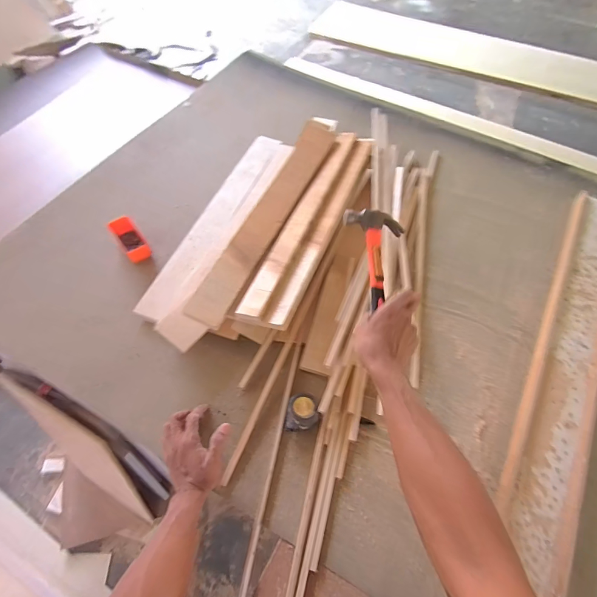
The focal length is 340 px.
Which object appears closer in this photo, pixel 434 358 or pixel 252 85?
pixel 434 358

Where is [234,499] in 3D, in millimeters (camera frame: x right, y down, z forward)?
(-105, 336, 545)

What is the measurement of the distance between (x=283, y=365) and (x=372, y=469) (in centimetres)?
24.7

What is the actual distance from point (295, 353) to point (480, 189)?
703mm

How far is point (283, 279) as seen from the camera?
66.7 centimetres

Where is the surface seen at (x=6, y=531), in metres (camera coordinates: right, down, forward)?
(-1.033, 0.832, 1.195)

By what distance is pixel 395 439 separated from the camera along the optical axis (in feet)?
1.294

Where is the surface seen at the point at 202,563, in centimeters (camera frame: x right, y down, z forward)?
(-33.1, 92.3, 112.4)

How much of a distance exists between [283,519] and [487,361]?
1.637 ft

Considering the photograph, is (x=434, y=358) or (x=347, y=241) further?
(x=347, y=241)

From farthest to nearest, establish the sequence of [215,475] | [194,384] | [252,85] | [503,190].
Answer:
[252,85] > [503,190] > [194,384] > [215,475]

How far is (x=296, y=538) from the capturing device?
1.696 ft

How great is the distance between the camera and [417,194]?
2.971 feet

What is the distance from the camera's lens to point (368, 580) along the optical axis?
48.3 cm

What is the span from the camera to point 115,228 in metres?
0.819

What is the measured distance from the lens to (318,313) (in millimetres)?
698

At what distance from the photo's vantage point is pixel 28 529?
3.916ft

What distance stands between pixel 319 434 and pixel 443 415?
0.243 m

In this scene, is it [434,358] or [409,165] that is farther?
[409,165]

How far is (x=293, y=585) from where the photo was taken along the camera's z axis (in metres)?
0.480

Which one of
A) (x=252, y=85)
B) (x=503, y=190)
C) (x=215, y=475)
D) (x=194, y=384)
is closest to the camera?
(x=215, y=475)

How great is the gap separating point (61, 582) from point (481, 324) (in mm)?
1550

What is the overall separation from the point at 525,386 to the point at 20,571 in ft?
5.478
